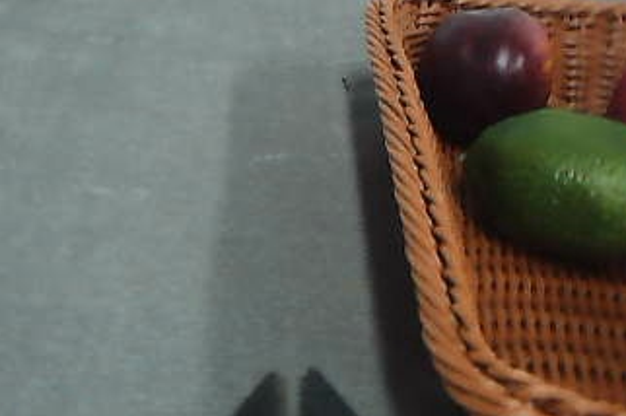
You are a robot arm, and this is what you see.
- In a 180-degree rotated copy of this photo, is the gripper to the left of the green fruit at 580,185?
- No
- I want a half-size crop that includes the green fruit at 580,185. Which half do I discard, right or left?
- Left
